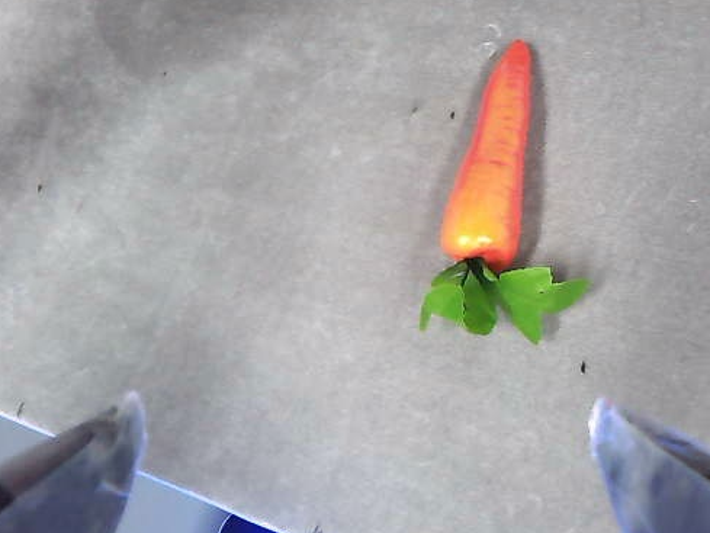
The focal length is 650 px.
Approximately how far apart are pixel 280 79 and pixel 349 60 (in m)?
0.05

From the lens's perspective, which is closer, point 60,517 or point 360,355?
point 60,517

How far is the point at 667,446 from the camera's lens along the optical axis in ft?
0.35

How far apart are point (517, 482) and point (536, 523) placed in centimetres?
2.0

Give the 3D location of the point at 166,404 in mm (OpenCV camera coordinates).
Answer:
(-113, 83, 394)

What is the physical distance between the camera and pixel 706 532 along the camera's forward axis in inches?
3.67

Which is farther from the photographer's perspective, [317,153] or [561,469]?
[317,153]

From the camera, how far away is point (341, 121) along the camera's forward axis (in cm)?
41.6

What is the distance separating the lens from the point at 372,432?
1.145 ft

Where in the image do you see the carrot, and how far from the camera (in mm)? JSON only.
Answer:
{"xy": [492, 163], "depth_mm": 341}

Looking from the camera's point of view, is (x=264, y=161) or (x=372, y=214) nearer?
(x=372, y=214)

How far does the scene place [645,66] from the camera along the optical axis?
362 mm

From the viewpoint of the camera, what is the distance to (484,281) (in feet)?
1.07

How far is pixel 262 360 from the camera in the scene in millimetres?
383

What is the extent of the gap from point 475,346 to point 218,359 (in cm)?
15.4

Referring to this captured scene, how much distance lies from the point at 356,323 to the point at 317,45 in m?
0.19

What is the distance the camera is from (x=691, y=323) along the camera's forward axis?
31.4cm

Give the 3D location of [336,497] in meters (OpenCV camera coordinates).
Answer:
(-0.010, 0.123, 0.344)
